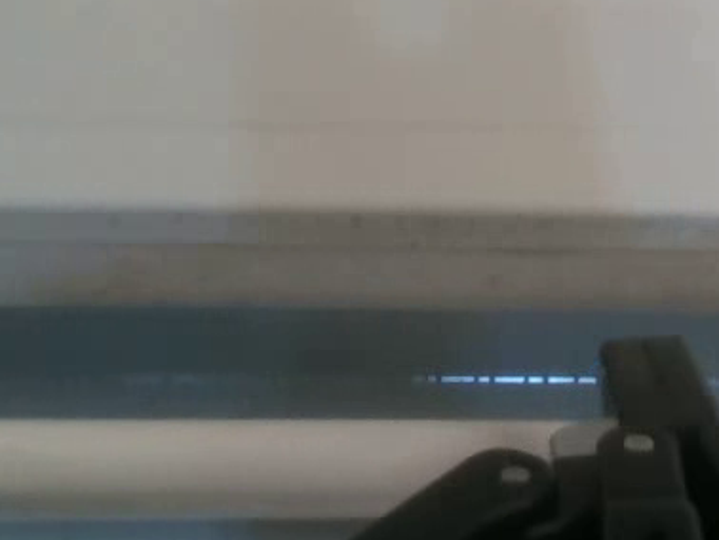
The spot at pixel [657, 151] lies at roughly 25.2 cm from the camera.
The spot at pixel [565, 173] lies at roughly 25.0 cm from the camera.
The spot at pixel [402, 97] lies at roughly 26.1 cm from the camera.
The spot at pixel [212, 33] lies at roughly 27.0 cm from the camera.
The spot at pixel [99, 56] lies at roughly 26.9 cm from the camera.
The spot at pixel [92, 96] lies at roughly 26.4 cm from the camera.
